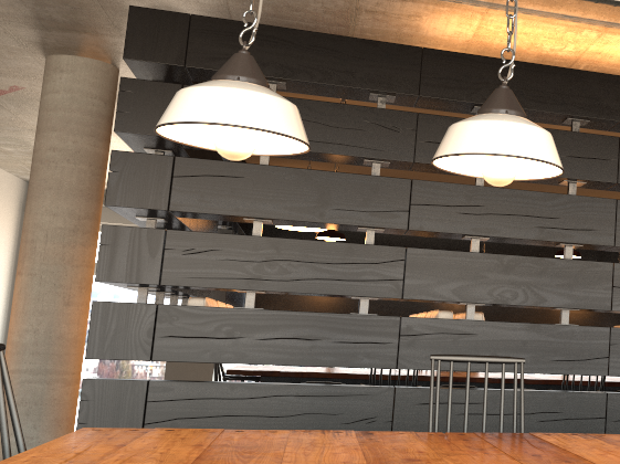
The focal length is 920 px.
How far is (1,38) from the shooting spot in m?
7.79

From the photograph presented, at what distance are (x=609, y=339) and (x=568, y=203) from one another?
84 centimetres

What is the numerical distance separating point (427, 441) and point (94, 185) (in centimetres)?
570

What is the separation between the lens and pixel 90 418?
17.1ft

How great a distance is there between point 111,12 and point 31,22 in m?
0.75

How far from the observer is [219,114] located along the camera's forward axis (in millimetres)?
2349

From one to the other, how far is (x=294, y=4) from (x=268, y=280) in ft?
6.10

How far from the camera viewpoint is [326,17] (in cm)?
622

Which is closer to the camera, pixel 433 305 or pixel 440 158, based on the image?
pixel 440 158

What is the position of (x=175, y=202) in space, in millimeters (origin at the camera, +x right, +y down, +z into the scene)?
(-647, -153, 5307)

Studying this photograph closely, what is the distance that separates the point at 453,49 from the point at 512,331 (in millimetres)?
2256

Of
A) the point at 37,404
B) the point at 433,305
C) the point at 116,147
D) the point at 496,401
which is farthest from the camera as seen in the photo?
the point at 116,147

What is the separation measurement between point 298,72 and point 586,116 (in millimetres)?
1645

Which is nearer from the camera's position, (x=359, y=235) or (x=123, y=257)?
(x=123, y=257)

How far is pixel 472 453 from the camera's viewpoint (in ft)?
8.05

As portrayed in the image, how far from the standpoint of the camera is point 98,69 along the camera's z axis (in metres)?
8.07

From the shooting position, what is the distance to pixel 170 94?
537cm

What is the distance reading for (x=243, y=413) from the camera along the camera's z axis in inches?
204

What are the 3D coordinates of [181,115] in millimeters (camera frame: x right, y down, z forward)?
(-278, -273, 2382)

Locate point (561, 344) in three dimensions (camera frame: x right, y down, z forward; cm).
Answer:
(140, 66, 520)

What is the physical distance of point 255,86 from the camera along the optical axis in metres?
2.43

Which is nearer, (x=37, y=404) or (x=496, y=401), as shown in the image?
(x=496, y=401)

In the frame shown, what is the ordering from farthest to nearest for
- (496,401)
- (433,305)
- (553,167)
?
(433,305) > (496,401) > (553,167)
